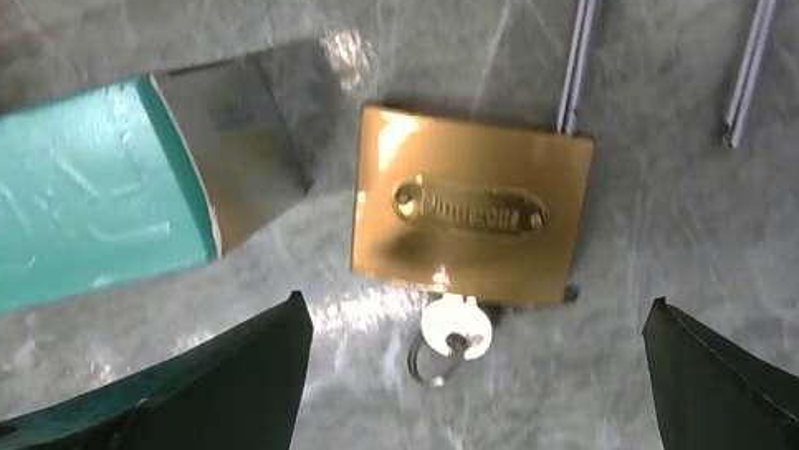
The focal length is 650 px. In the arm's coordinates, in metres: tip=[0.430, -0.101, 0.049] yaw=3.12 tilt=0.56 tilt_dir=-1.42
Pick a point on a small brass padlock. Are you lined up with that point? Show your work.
Small brass padlock: pixel (468, 207)
Spot straight below the gripper: (484, 288)
Gap right in the picture ~ -0.003 m
Gap up in the picture ~ 0.022 m
Picture right, in the arm's axes = (cos(yaw), sin(yaw)) = (cos(3.12), sin(3.12)) = (-1.000, 0.022)
Picture up, in the arm's axes = (-sin(yaw), cos(yaw)) = (-0.022, -1.000)
Move = gap right * picture right + gap up * picture up = -0.003 * (-1.000, 0.022) + 0.022 * (-0.022, -1.000) = (0.003, -0.022) m
Goal = tip + move = (0.430, -0.101) + (0.003, -0.022) = (0.433, -0.123) m
Distance to move = sqrt(0.003**2 + (-0.022)**2) = 0.022 m
Lined up (within 0.02 m)? 0.022 >= 0.02, so no
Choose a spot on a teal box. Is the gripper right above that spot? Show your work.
Teal box: pixel (133, 179)
Spot straight below the gripper: (484, 288)
Gap right in the picture ~ -0.066 m
Gap up in the picture ~ 0.036 m
Picture right, in the arm's axes = (cos(yaw), sin(yaw)) = (cos(3.12), sin(3.12)) = (-1.000, 0.022)
Picture up, in the arm's axes = (-sin(yaw), cos(yaw)) = (-0.022, -1.000)
Move = gap right * picture right + gap up * picture up = -0.066 * (-1.000, 0.022) + 0.036 * (-0.022, -1.000) = (0.065, -0.037) m
Goal = tip + move = (0.430, -0.101) + (0.065, -0.037) = (0.495, -0.138) m
Distance to move = sqrt(0.065**2 + (-0.037)**2) = 0.075 m
Lined up (within 0.02 m)? 0.075 >= 0.02, so no
